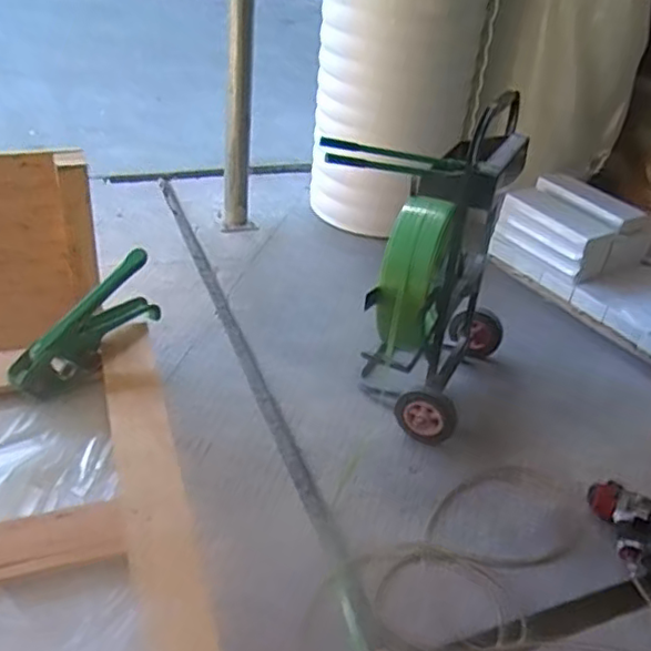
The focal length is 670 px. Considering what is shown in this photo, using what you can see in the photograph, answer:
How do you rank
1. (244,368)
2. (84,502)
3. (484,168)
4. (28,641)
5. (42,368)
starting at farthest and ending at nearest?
(244,368), (484,168), (42,368), (84,502), (28,641)

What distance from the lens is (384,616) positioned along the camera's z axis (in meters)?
1.63

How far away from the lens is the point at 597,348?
2781 mm

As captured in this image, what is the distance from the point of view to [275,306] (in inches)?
109.80

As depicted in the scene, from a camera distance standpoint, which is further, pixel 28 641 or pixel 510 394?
pixel 510 394

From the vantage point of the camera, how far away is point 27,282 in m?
2.09

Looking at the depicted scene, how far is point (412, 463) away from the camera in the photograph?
2088 mm

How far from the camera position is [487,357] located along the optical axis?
2632 mm

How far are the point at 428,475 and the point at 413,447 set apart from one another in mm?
116

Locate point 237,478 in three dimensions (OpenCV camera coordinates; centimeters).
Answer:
(-25.3, 44.3, 194.0)

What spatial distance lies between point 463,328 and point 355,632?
1.22 metres

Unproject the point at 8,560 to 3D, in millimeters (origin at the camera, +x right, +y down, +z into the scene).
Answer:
(-373, 276, 783)

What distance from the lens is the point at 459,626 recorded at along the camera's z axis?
63.86 inches

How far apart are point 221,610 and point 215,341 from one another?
3.895 ft

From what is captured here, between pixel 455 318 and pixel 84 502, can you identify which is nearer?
pixel 84 502

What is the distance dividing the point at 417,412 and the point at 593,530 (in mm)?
603

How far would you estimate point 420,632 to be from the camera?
160.5cm

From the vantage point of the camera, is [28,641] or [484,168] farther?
[484,168]

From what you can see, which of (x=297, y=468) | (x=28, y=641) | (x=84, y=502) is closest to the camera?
(x=28, y=641)

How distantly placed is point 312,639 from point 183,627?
3.043 feet

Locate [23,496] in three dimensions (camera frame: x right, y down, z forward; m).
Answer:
(-0.394, 0.223, 0.872)

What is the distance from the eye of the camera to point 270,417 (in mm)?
2225

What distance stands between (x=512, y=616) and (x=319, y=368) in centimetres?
108.8
